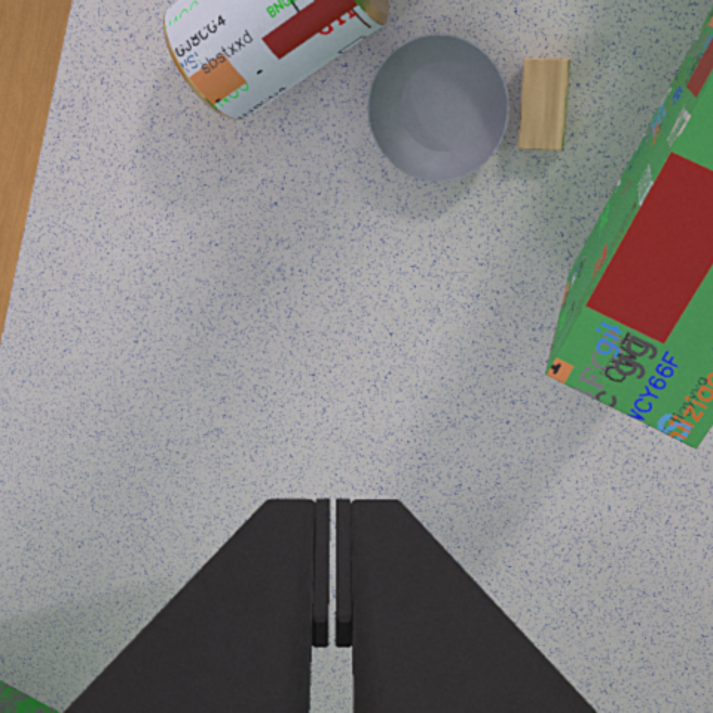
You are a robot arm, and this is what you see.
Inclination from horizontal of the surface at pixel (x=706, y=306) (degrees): 0 deg
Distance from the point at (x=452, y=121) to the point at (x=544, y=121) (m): 0.056 m
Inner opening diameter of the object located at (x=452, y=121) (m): 0.081 m
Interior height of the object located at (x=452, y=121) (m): 0.019 m
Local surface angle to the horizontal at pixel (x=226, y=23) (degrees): 7 deg
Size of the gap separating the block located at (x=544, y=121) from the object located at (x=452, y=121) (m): 0.007 m
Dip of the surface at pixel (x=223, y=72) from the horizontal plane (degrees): 24 deg
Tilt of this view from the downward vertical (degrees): 26 deg
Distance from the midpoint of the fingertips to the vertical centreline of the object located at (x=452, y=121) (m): 0.073 m
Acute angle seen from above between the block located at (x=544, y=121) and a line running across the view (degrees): 90 deg
